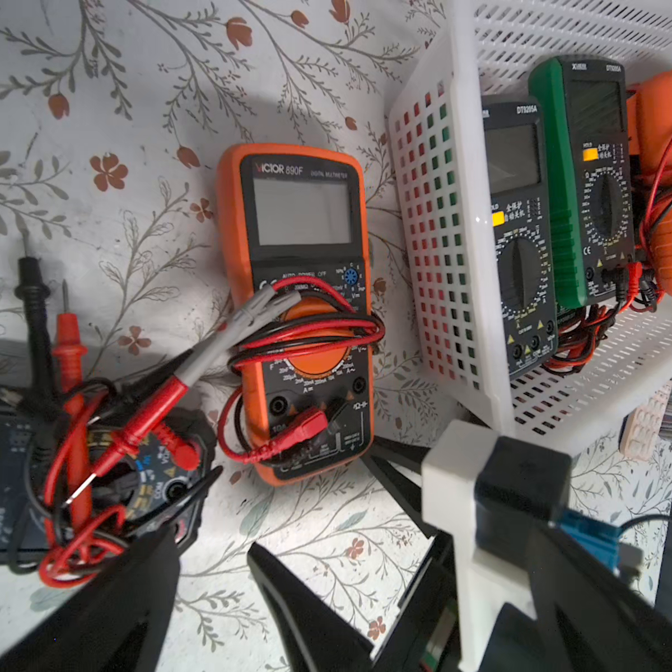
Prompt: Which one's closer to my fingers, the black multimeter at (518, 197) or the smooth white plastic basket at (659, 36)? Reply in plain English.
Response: It's the black multimeter.

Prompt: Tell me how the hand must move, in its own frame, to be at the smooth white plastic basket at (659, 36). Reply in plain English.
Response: The fingertips will meet the smooth white plastic basket at (659, 36) after a gripper-frame move of 243 mm right, 151 mm up and 298 mm forward.

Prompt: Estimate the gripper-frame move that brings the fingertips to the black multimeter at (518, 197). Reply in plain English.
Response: Measured from the fingertips in the gripper frame, the black multimeter at (518, 197) lies 110 mm right, 53 mm up and 192 mm forward.

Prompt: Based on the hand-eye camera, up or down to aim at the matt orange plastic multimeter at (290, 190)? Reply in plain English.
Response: Head up to aim at the matt orange plastic multimeter at (290, 190).

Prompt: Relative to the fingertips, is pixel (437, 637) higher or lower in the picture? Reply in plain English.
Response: In the picture, pixel (437, 637) appears lower than the fingertips.

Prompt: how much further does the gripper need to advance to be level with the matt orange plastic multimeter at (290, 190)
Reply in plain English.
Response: About 146 mm, forward only.

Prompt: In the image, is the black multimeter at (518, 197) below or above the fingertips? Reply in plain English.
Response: In the image, the black multimeter at (518, 197) is above the fingertips.

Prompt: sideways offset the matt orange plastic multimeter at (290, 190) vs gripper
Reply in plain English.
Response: Just about 30 mm left.

